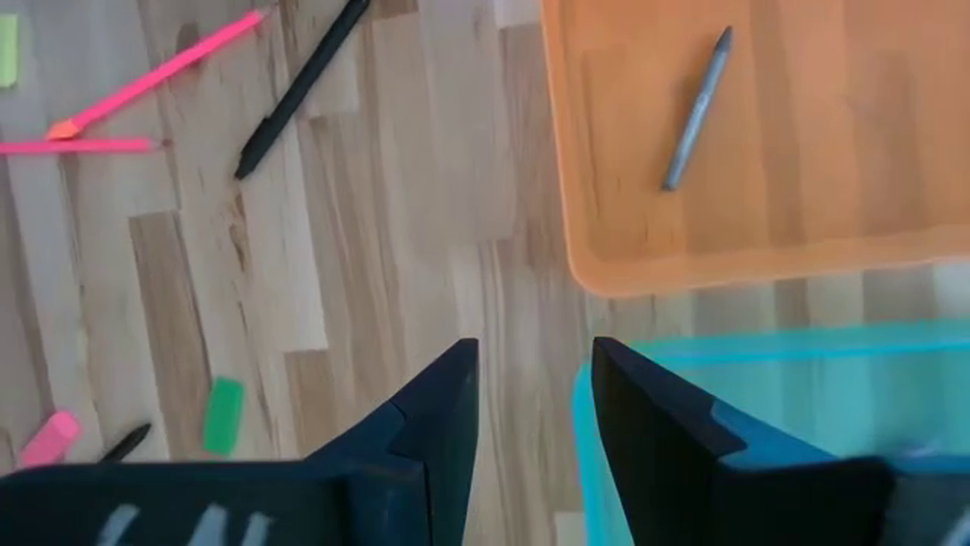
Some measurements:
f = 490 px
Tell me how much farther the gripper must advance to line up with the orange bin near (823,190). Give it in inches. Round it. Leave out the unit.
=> 6
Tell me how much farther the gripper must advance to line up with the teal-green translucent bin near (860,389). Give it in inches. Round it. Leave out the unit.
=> 5
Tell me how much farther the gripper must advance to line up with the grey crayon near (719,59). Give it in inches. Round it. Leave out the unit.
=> 7
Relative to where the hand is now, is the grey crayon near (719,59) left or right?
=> right
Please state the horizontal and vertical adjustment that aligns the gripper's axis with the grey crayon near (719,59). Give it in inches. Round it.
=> right 4, then up 3
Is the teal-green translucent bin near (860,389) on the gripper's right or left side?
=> right
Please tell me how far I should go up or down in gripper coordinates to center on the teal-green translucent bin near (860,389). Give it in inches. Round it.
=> down 4
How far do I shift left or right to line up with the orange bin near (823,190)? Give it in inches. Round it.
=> right 6
